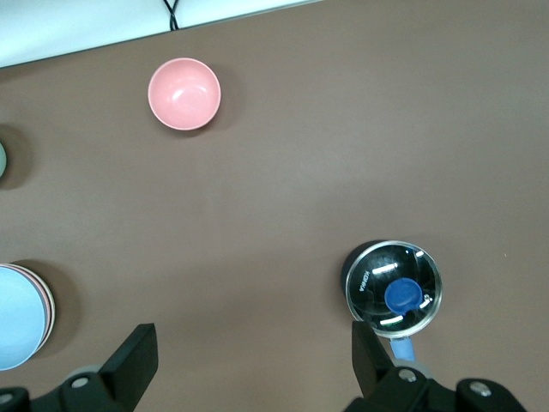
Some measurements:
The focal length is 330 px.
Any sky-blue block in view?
No.
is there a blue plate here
Yes.
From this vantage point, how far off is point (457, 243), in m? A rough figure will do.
0.66
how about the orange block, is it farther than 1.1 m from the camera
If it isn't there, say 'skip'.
skip
